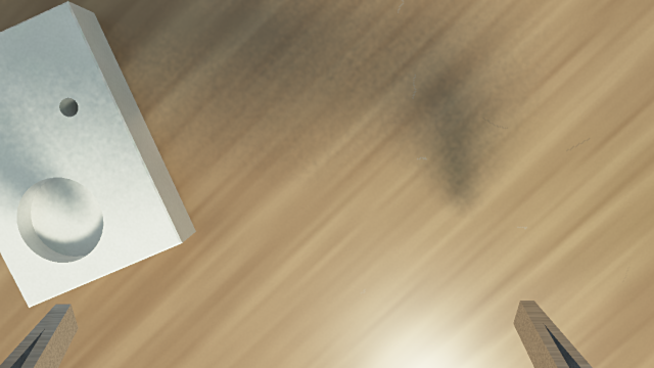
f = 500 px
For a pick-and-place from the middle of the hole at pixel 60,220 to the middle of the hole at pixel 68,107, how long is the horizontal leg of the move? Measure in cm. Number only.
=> 3
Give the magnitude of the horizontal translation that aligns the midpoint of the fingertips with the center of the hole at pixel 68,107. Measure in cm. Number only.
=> 8
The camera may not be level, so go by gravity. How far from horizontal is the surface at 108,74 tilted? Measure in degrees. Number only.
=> 90
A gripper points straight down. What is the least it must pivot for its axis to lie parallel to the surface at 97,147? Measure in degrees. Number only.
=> 90
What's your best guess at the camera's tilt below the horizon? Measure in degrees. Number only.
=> 83
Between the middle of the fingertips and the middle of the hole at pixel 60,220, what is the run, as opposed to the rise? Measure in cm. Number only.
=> 7
